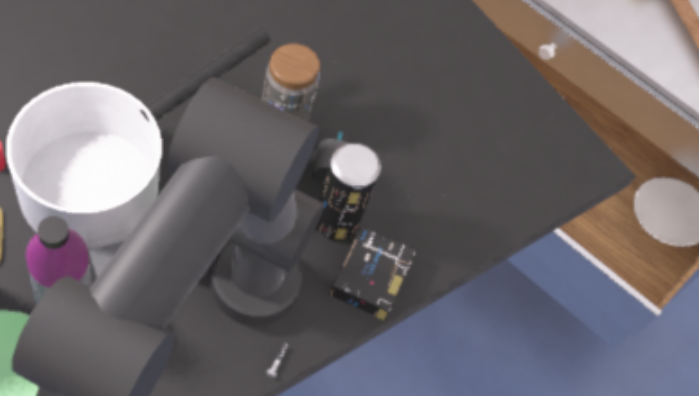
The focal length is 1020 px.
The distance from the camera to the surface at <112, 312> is 654 mm.
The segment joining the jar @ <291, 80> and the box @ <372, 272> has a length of 234 mm.
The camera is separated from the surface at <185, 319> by 1119 mm.
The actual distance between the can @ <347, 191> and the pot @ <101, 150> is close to 316 mm.
